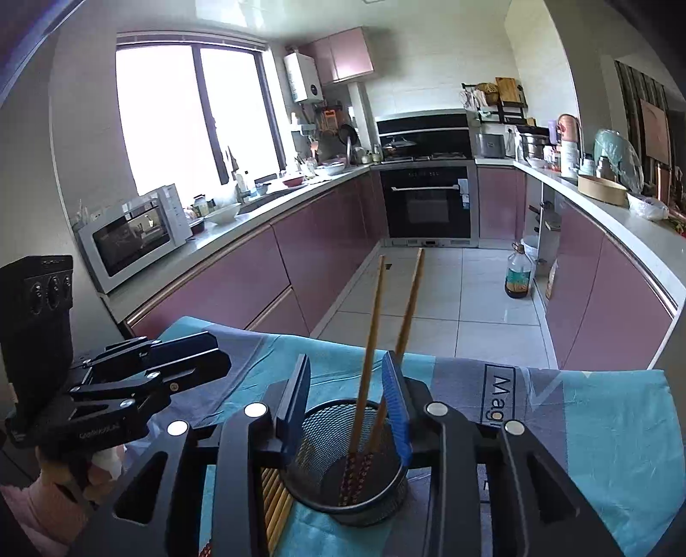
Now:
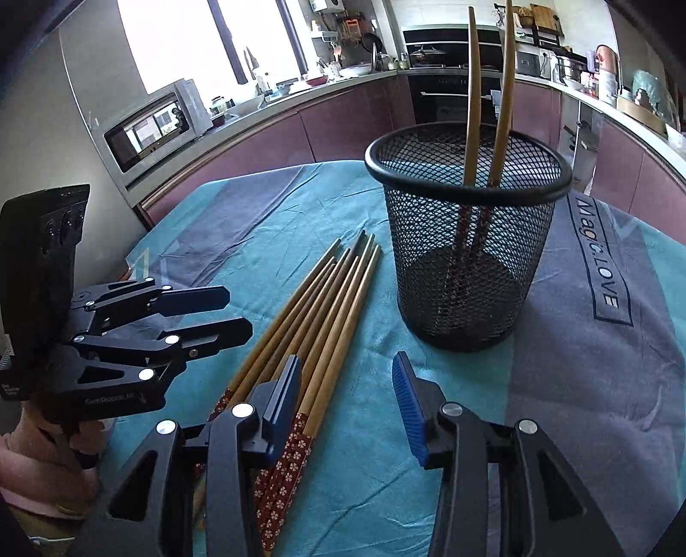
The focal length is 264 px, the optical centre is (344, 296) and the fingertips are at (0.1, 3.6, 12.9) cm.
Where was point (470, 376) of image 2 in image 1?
[360, 542]
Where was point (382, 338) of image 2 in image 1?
[307, 514]
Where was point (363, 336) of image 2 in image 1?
[296, 512]
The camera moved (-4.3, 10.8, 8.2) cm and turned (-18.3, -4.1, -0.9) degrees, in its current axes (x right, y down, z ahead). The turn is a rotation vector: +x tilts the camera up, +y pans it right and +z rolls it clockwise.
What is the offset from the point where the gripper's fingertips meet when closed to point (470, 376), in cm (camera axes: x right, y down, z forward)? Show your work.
Match in image 1: (360, 542)
Lens distortion: too large to triangulate
Depth ≈ 12.1 cm
Right of the camera ≈ 6.5 cm
Down from the camera ≈ 4.1 cm
From the fingertips = (right, down, depth) - fingertips = (6.5, 4.1, 12.1) - (0.1, 3.6, 12.9) = (6.4, 0.5, -0.8) cm
If I closed now, would that point be between the fingertips? no
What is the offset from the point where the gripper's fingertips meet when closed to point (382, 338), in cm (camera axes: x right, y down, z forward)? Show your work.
Match in image 1: (307, 514)
Lens distortion: too large to triangulate
Depth ≈ 14.9 cm
Right of the camera = (x - centre x) * depth / focal length = (382 - 344) * 14.9 / 264 = 2.1 cm
Down from the camera = (y - centre y) * depth / focal length = (338 - 296) * 14.9 / 264 = 2.4 cm
From the fingertips = (right, down, depth) - fingertips = (2.1, 2.4, 14.9) - (0.1, 3.6, 12.9) = (2.0, -1.2, 2.0) cm
If I closed now, would that point be between the fingertips? no
